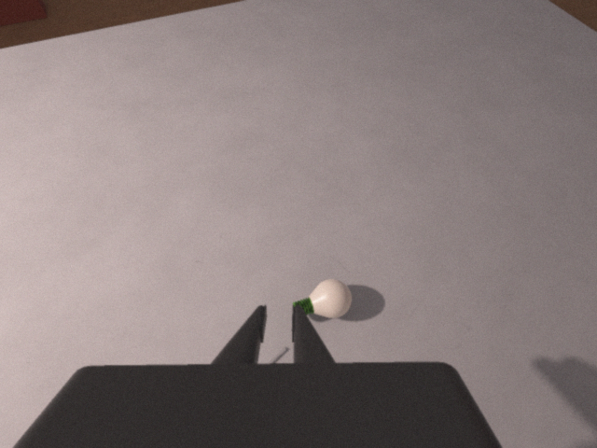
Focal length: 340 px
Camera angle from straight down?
Approx. 30 deg
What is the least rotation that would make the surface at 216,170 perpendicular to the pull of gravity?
Approx. 0 deg
